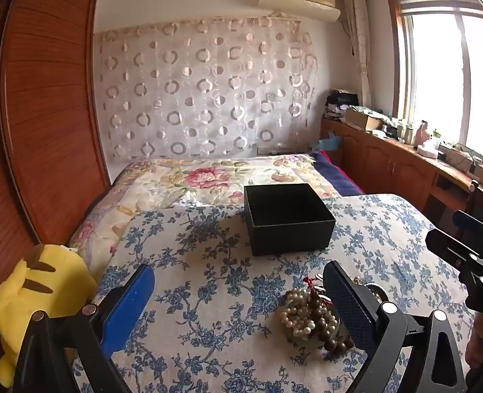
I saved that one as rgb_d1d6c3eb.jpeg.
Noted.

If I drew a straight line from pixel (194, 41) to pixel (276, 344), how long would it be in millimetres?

approximately 2240 mm

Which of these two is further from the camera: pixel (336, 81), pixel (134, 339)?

pixel (336, 81)

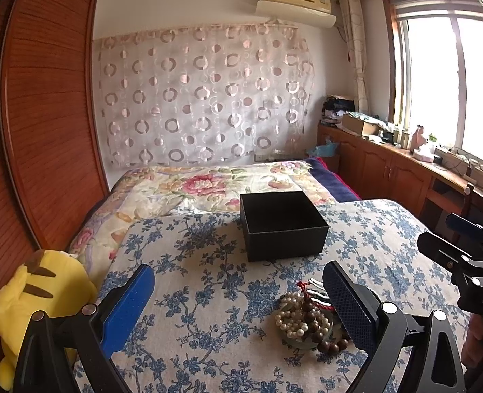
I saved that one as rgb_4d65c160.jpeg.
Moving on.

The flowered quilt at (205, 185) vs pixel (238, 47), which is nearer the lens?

the flowered quilt at (205, 185)

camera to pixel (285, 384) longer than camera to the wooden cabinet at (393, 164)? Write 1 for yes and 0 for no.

0

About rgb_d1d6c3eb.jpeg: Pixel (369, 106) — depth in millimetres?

approximately 1774 mm

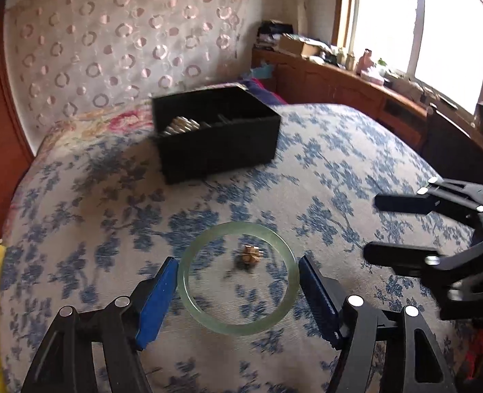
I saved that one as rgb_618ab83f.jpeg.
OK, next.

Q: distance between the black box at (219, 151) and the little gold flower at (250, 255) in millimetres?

approximately 105 mm

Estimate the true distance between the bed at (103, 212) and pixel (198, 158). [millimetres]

approximately 111 mm

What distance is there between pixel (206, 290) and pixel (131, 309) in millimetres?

approximately 77 mm

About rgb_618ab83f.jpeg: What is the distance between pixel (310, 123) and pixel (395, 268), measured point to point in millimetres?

approximately 288 mm

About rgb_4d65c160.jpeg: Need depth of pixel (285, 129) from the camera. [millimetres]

approximately 2171 mm

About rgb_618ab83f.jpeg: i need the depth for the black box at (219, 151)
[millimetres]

approximately 201 mm

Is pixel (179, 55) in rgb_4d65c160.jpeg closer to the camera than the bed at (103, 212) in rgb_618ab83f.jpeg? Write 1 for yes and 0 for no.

0

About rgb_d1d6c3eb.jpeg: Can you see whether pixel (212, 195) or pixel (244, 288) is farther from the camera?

pixel (212, 195)

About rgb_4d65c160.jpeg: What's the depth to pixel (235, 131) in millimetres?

approximately 2129 mm

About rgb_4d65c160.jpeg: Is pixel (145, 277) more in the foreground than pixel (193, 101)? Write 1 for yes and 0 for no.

1

